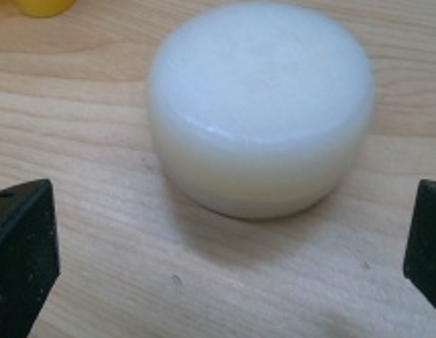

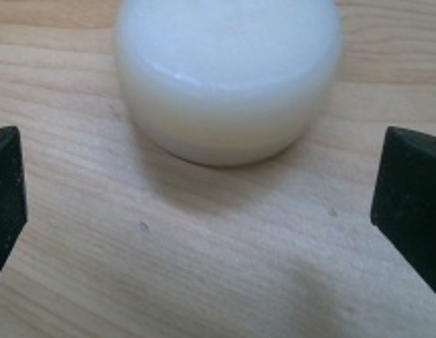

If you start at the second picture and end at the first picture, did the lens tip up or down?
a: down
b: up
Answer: b: up
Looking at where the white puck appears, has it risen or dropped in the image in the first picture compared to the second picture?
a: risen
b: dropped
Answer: b: dropped
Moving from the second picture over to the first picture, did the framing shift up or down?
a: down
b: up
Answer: b: up
